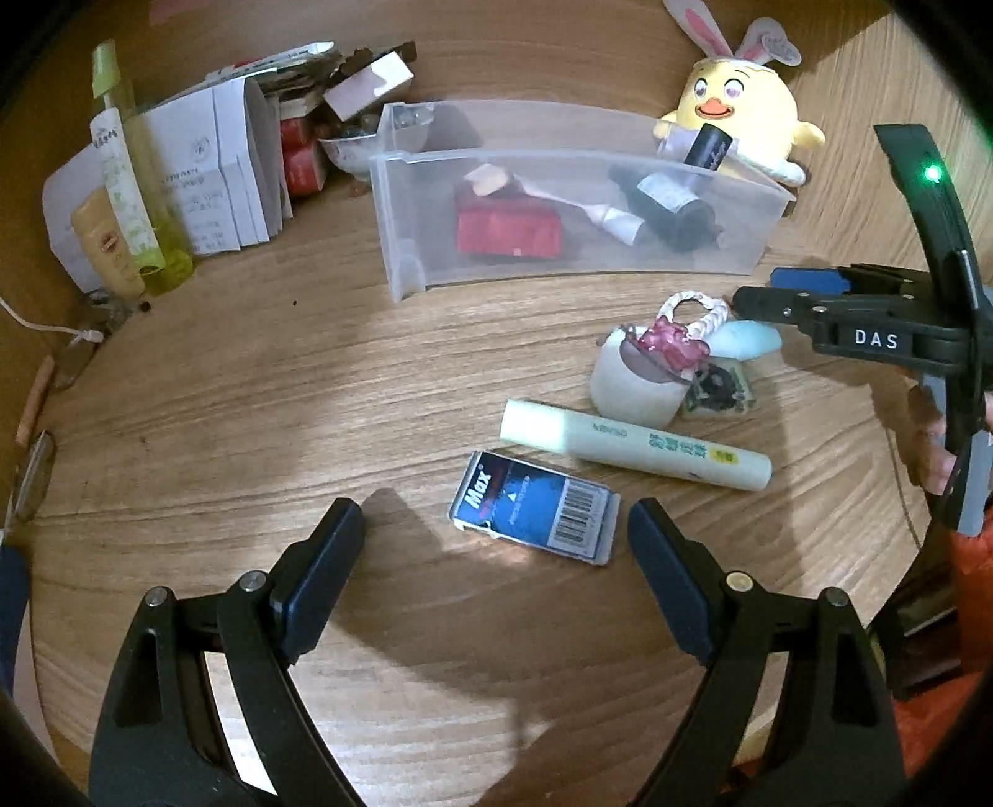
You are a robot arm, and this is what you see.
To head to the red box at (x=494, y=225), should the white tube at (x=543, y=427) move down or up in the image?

up

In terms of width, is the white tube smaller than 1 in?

yes

